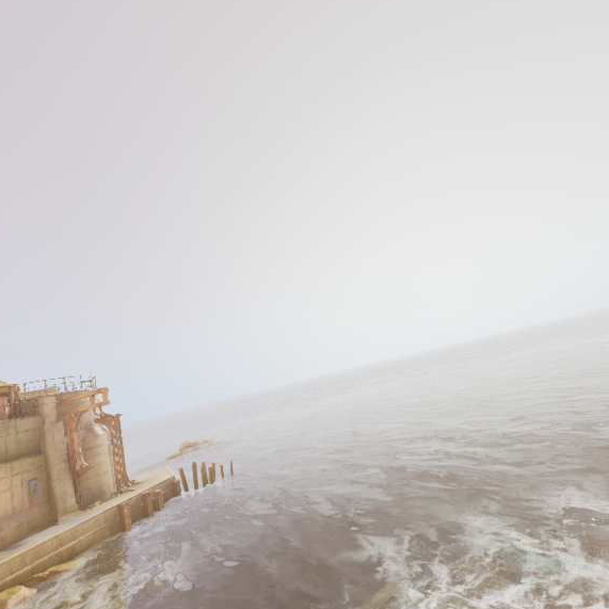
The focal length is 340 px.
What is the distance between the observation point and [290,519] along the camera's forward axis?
689 inches

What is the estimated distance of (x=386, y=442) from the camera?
28.6 metres

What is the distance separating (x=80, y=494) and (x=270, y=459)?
665 inches

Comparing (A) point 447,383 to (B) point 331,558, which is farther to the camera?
(A) point 447,383

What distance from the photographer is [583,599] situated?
7347 millimetres

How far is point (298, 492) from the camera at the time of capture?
70.7 feet

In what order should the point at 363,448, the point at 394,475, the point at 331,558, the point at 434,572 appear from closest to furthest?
1. the point at 434,572
2. the point at 331,558
3. the point at 394,475
4. the point at 363,448

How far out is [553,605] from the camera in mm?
7388

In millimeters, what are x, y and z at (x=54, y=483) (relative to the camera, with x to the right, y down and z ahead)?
(-13750, 10008, 19374)

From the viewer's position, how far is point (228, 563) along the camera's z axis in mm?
14577

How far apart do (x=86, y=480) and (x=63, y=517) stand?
2331 mm

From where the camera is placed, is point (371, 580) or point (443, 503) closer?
point (371, 580)

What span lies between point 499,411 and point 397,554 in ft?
73.6

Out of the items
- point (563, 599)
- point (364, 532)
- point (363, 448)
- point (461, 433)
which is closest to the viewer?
point (563, 599)

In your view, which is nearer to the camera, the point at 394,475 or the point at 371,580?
the point at 371,580

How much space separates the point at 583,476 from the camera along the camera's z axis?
14.1m

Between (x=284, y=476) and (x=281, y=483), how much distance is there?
178 centimetres

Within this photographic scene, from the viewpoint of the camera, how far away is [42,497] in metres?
19.1

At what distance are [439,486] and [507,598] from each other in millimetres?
9424

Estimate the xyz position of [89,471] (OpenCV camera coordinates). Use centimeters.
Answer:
(-1317, 1039, 2142)

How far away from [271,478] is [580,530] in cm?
2076

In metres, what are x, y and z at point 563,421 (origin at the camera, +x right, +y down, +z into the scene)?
(17.46, 7.97, 22.01)

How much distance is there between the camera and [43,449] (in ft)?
65.0
